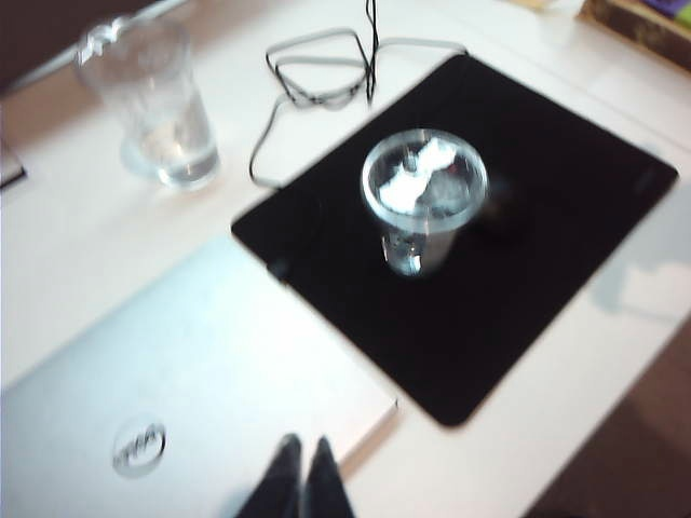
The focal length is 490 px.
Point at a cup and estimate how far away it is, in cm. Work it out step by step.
Pixel: (424, 193)
Edges: (375, 217), (487, 175)
Apparent span = sqrt((487 - 375)^2 + (217 - 175)^2) = 120 px
Physical span: about 9.2 cm
Distance = focal length * physical span / apparent span = 490 * 9.2 / 120 = 37.6 cm
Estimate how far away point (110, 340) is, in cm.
40.5
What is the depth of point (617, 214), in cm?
47.7
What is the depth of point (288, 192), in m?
0.498
